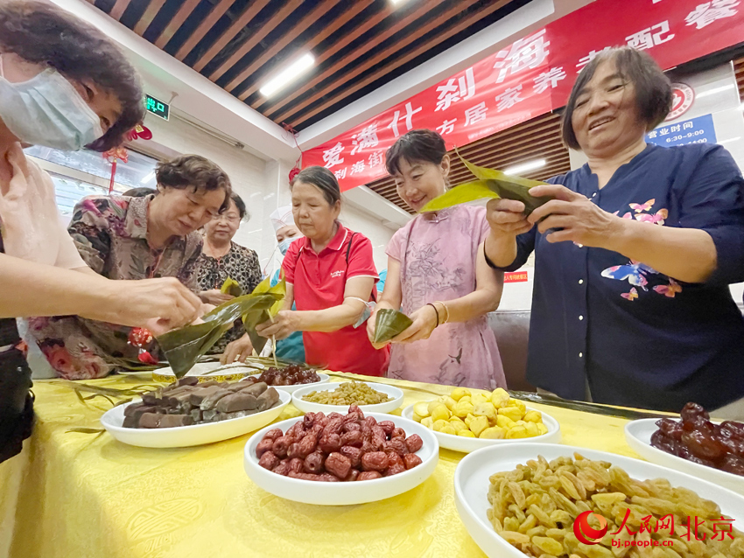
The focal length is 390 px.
Check the length of the white plate seen at (345, 488). I need it in centimeters.
20.0cm.
Give me a length estimate for the plate of corn kernel seen at (481, 419). I need it in centimeters.
23.2cm.
In the real world, how long is the plate of red dates seen at (341, 457), in centimeters?
23.3cm.
